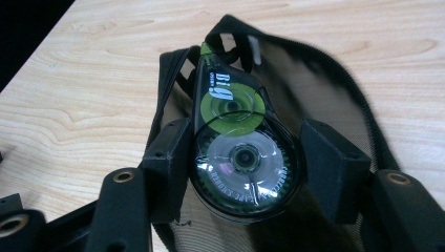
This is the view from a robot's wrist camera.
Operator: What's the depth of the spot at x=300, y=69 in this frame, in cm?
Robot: About 19.1 cm.
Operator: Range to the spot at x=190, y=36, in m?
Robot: I'd estimate 0.265 m.
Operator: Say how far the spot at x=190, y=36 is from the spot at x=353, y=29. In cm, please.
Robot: My estimate is 16.7 cm.
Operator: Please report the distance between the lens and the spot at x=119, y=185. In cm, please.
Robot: 6.4 cm, roughly.
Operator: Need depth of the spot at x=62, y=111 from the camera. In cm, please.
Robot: The camera is 27.6 cm from the spot at x=62, y=111.
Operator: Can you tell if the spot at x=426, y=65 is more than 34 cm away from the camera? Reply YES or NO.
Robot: NO
